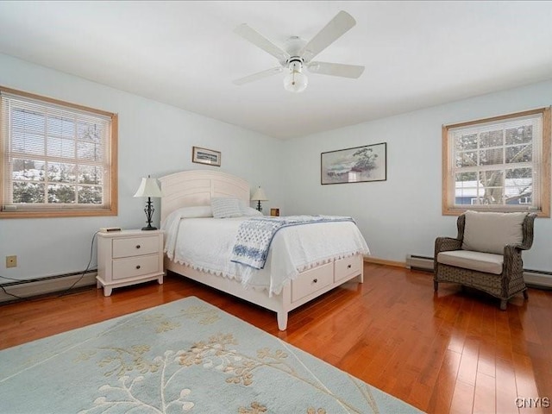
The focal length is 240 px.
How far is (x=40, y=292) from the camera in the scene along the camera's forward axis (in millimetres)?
2602

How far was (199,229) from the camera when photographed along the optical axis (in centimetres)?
280

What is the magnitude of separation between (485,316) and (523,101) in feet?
9.03

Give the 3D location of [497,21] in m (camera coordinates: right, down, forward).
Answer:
(1.76, -1.47, 1.94)

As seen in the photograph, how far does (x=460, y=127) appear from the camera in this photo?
3.50 meters

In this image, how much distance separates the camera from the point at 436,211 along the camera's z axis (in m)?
3.67

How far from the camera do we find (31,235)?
2602 millimetres

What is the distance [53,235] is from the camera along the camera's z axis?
107 inches

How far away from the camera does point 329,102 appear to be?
3520mm

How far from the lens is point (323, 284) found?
247 centimetres

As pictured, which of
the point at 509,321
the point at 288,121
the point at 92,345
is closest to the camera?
the point at 92,345

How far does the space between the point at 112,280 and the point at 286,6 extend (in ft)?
10.1

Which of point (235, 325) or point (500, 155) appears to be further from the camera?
point (500, 155)

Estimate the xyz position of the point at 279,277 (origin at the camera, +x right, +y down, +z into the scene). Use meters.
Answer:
(0.03, 0.56, 1.92)

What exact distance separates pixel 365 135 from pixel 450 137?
1281 mm

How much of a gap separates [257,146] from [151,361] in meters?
4.21

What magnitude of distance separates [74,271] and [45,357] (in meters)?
1.60

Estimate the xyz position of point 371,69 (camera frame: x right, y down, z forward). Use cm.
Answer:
(104, -151, 266)

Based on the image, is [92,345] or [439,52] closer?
[92,345]

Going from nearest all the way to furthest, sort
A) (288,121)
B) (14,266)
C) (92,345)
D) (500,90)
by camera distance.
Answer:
(92,345) < (14,266) < (500,90) < (288,121)

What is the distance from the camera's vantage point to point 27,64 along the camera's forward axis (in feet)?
8.45

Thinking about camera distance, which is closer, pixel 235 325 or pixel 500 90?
pixel 235 325

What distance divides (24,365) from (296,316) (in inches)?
72.5
